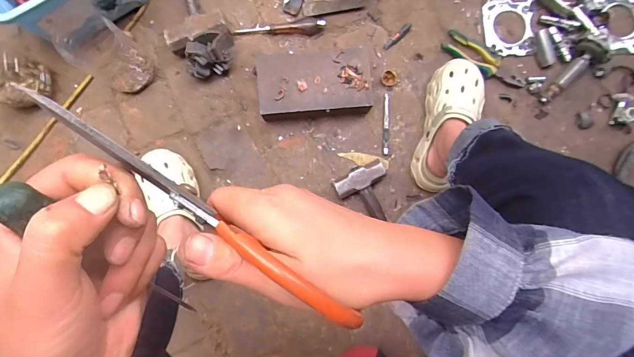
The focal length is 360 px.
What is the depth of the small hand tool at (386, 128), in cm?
71.8
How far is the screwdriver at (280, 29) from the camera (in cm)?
72.7
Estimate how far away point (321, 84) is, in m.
0.67
